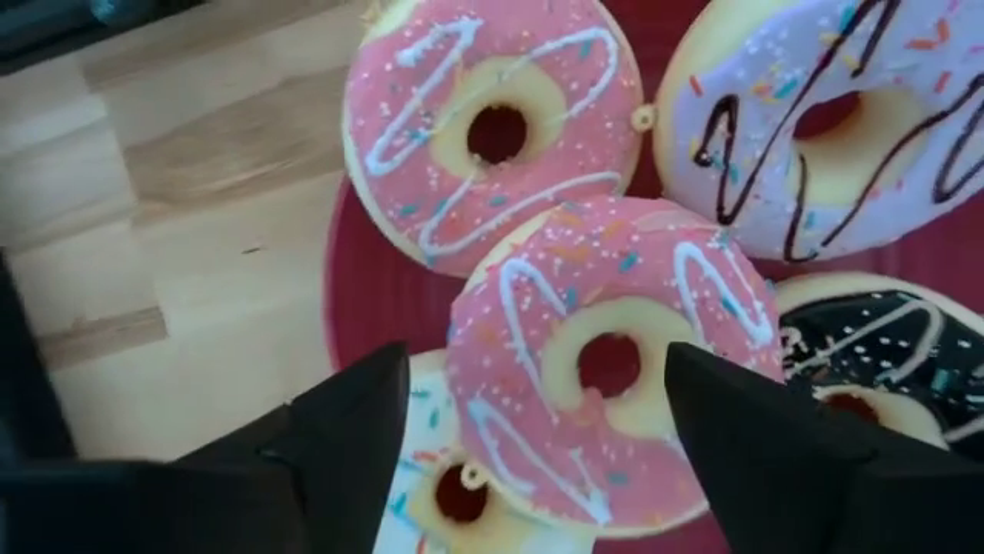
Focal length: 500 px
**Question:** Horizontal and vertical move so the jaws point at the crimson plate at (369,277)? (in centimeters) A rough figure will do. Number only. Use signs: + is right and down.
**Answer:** [-5, 0]

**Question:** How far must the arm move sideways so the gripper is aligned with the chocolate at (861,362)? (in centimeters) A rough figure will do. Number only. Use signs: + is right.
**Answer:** 8

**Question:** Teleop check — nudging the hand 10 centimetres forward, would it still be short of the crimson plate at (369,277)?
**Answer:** Nope.

